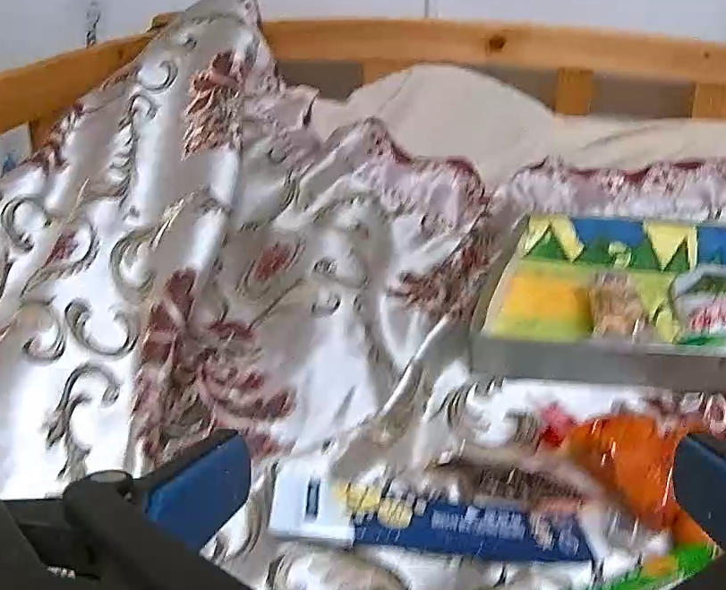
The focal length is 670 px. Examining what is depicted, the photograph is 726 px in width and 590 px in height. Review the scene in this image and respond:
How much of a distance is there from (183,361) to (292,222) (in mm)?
205

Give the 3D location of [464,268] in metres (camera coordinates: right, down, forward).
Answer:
(0.088, -0.023, 0.576)

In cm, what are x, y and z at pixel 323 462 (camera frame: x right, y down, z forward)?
(-2.2, 8.9, 34.6)

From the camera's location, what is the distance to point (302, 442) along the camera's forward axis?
380mm

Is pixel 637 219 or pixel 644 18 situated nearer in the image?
pixel 637 219

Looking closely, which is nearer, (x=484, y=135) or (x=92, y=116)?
(x=92, y=116)

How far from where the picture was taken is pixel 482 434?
397mm

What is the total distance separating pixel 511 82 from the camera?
83.0 cm

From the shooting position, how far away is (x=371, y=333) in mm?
479

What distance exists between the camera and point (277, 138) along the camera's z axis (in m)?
0.715

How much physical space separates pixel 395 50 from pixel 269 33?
0.585ft

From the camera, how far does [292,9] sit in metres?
0.899

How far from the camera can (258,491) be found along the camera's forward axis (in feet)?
1.062

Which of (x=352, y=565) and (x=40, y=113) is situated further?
(x=40, y=113)

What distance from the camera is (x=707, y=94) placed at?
2.542 ft

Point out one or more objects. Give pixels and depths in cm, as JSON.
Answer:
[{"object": "blue bar", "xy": [466, 522], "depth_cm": 32.4}, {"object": "tray", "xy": [704, 364], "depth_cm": 39.2}]

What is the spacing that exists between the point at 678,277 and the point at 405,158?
0.329 meters

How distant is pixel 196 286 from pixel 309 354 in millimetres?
88
